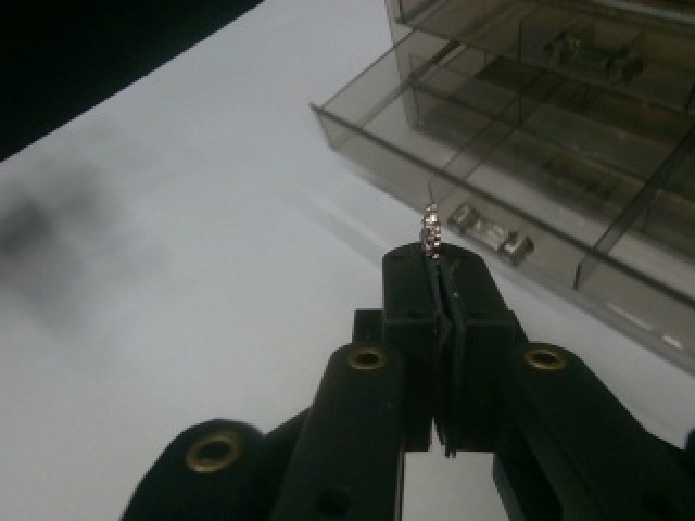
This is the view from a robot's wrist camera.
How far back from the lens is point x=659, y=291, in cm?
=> The range from the camera to point x=659, y=291 is 13.7 cm.
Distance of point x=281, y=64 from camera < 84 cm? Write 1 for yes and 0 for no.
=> 1
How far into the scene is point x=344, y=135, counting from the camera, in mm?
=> Seen from the camera, point x=344, y=135 lies at a depth of 232 mm.
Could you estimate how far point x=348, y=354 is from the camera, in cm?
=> Point x=348, y=354 sits 7.4 cm from the camera.
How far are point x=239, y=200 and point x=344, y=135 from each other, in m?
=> Taking depth into account, point x=239, y=200 and point x=344, y=135 are 0.103 m apart.
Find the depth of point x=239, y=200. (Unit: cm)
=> Along the camera's viewing axis, point x=239, y=200 is 30.7 cm out.
